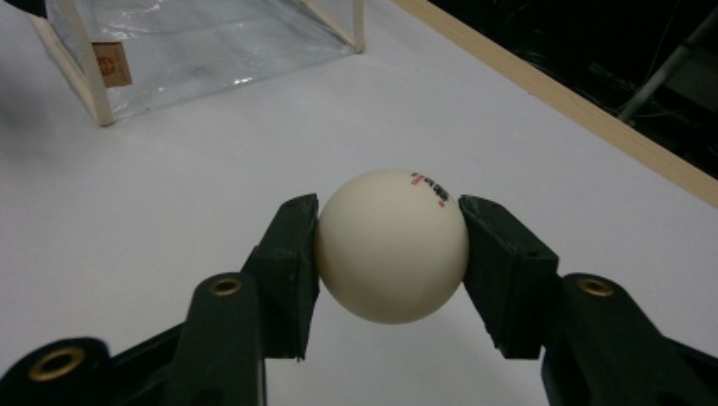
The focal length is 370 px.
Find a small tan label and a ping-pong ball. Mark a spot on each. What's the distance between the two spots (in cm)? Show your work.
Small tan label: pixel (112, 65), depth ~ 24.5 cm
Ping-pong ball: pixel (392, 234), depth ~ 8.2 cm
Difference in the image plane ~ 19.9 cm
Depth difference = 24.5 - 8.2 = 16.3 cm
Straight-line distance = sqrt(difference in the image plane**2 + depth difference**2) = sqrt(19.9**2 + 16.3**2) = 25.7 cm
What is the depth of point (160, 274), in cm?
20.1
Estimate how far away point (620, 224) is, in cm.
27.7
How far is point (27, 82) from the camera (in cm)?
28.2
